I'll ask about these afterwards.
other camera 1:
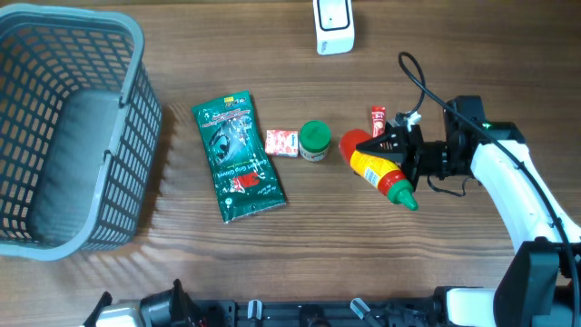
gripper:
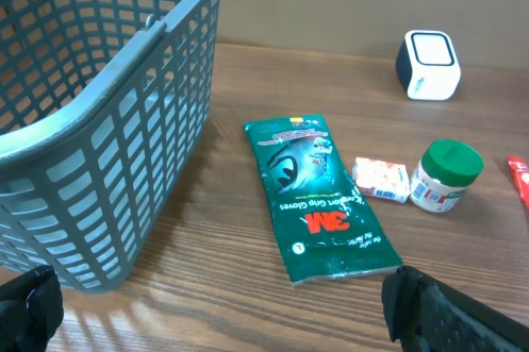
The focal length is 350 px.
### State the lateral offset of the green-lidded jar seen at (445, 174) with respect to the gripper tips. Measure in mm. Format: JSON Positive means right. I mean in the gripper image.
{"right_mm": 273}

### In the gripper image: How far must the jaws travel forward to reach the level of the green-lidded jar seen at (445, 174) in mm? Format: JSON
{"result_mm": 309}

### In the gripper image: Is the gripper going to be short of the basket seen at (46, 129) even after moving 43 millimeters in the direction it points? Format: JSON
{"result": true}

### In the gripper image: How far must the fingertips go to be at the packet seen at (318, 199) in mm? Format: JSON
{"result_mm": 401}

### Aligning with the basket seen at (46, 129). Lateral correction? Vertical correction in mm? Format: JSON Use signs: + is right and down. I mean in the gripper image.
{"right_mm": -92, "down_mm": -10}

